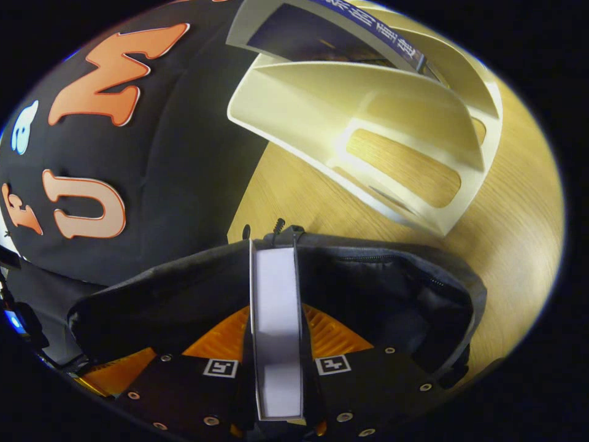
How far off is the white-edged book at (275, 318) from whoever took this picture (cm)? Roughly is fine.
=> 11 centimetres
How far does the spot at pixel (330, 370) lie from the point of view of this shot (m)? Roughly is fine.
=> 0.06 metres
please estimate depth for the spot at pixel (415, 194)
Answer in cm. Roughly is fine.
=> 19 centimetres
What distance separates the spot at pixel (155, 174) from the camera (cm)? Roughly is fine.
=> 43 centimetres
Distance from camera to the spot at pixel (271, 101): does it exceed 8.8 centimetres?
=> yes
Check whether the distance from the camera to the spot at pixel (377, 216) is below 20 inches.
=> yes
